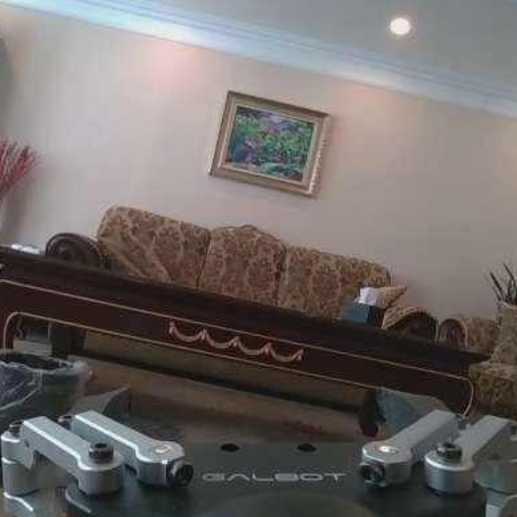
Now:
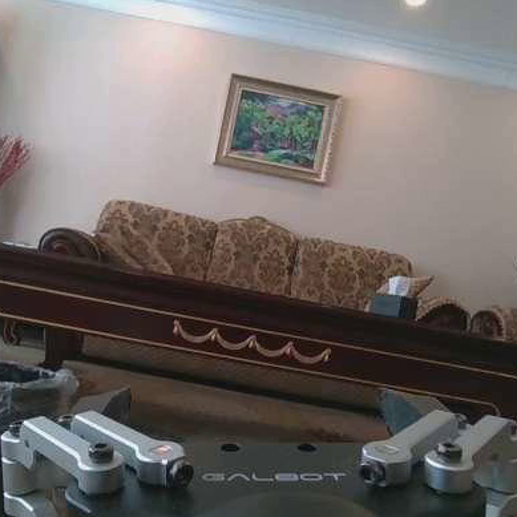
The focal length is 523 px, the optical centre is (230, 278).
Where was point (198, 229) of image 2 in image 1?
[193, 235]
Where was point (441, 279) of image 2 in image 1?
[417, 289]
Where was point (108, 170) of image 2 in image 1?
[109, 178]
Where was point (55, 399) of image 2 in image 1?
[74, 384]
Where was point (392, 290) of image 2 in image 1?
[362, 299]
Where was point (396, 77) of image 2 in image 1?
[382, 98]
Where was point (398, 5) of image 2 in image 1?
[384, 33]
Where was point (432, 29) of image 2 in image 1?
[416, 55]
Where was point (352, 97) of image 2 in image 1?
[340, 116]
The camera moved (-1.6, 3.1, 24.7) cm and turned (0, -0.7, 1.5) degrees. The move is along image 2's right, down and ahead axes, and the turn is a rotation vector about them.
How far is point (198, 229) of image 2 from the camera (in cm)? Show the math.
Match in image 1: (193, 235)
Lens distortion: small
With the camera's turn undone = (193, 235) rotated by (0, 0.7, -1.5) degrees = (198, 236)
Disparity in y = 236 - 229 = 7 px, too small to triangulate
Estimated depth ≈ 331.7 cm
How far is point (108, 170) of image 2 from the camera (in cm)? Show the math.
Match in image 1: (109, 178)
Lens distortion: small
With the camera's turn undone = (109, 178) rotated by (0, 0.7, -1.5) degrees = (113, 181)
Disparity in y = 181 - 170 = 11 px
Pixels from centre = 181 - 278 = -97 px
Depth = (focal length × move down - pixels from centre × move ahead) / disparity = (523 × 3.1 - (-97) × 24.7) / 11 = (1621.3 - (-2395.9)) / 11 = 4017.2 / 11 = 365.2 cm
